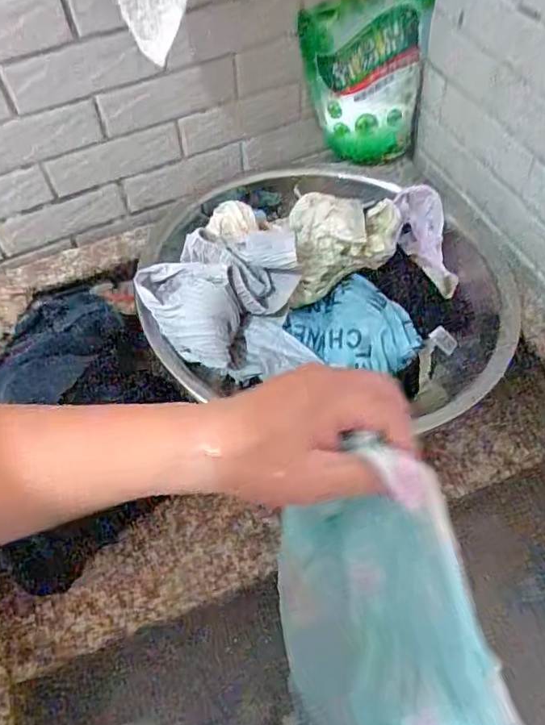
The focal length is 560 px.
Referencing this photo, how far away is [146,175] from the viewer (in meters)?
0.639

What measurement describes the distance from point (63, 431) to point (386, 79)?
21.85 inches

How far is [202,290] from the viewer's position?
484 mm

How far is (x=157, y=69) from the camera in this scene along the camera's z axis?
1.793ft

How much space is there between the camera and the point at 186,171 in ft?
2.154

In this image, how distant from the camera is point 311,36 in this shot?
0.601 m

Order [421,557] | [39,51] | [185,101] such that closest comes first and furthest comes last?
[421,557]
[39,51]
[185,101]

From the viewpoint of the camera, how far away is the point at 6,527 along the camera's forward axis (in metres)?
0.293

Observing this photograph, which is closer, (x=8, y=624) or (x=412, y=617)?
(x=412, y=617)

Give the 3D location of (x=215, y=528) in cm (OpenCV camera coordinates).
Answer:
(-5.2, 15.2, 50.4)

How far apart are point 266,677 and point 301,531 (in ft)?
0.578

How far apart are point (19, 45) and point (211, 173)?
24.6 cm

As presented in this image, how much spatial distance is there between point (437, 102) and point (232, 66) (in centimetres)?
23.9

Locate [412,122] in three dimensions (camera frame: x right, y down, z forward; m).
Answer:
(0.169, -0.289, 0.685)

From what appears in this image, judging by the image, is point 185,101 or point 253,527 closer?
point 253,527

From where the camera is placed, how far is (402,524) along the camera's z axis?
309 millimetres

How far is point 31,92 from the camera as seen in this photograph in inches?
20.34

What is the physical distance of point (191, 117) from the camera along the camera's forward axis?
61.5 centimetres

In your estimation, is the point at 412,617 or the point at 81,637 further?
the point at 81,637

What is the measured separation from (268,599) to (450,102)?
558 millimetres

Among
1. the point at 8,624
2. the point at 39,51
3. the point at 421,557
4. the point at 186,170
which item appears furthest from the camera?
the point at 186,170

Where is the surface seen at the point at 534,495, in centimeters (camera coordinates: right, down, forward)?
(24.6, 12.6, 52.7)

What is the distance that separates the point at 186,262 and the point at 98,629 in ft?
1.061
